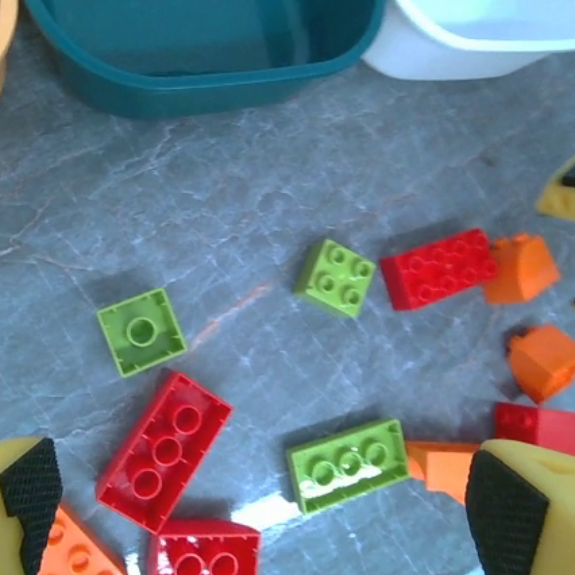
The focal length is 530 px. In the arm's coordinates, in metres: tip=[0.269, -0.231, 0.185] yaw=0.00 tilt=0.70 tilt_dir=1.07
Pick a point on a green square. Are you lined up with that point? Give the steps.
Green square: pixel (142, 330)
Going straight down, the gripper lands at: (132, 391)
Gap right in the picture ≈ 0.001 m
Gap up in the picture ≈ 0.028 m
Picture right, in the arm's axes = (cos(yaw), sin(yaw)) = (cos(0.00), sin(0.00)) = (1.000, 0.000)
Picture up, in the arm's axes = (-sin(yaw), cos(yaw)) = (0.000, 1.000)
Move = gap right × picture right + gap up × picture up = 0.001 × (1.000, 0.000) + 0.028 × (0.000, 1.000) = (0.001, 0.028) m
Goal = tip + move = (0.269, -0.231) + (0.001, 0.028) = (0.270, -0.203) m
Distance to move = √(0.001² + 0.028²) = 0.028 m
Lined up (within 0.02 m)? 0.028 ≥ 0.02, so no
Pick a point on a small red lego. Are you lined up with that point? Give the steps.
Small red lego: pixel (196, 555)
Going straight down, the gripper lands at: (132, 391)
Gap right in the picture ≈ 0.027 m
Gap up in the picture ≈ -0.071 m
Picture right, in the arm's axes = (cos(yaw), sin(yaw)) = (cos(0.00), sin(0.00)) = (1.000, 0.000)
Picture up, in the arm's axes = (-sin(yaw), cos(yaw)) = (0.000, 1.000)
Move = gap right × picture right + gap up × picture up = 0.027 × (1.000, 0.000) + (-0.071) × (0.000, 1.000) = (0.027, -0.071) m
Goal = tip + move = (0.269, -0.231) + (0.027, -0.071) = (0.296, -0.302) m
Distance to move = √(0.027² + (-0.071)²) = 0.076 m
Lined up (within 0.02 m)? 0.076 ≥ 0.02, so no
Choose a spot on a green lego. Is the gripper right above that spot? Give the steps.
Green lego: pixel (361, 460)
Going straight down, the gripper lands at: (132, 391)
Gap right in the picture ≈ 0.116 m
Gap up in the picture ≈ -0.039 m
Picture right, in the arm's axes = (cos(yaw), sin(yaw)) = (cos(0.00), sin(0.00)) = (1.000, 0.000)
Picture up, in the arm's axes = (-sin(yaw), cos(yaw)) = (0.000, 1.000)
Move = gap right × picture right + gap up × picture up = 0.116 × (1.000, 0.000) + (-0.039) × (0.000, 1.000) = (0.116, -0.039) m
Goal = tip + move = (0.269, -0.231) + (0.116, -0.039) = (0.385, -0.270) m
Distance to move = √(0.116² + (-0.039)²) = 0.122 m
Lined up (within 0.02 m)? 0.122 ≥ 0.02, so no
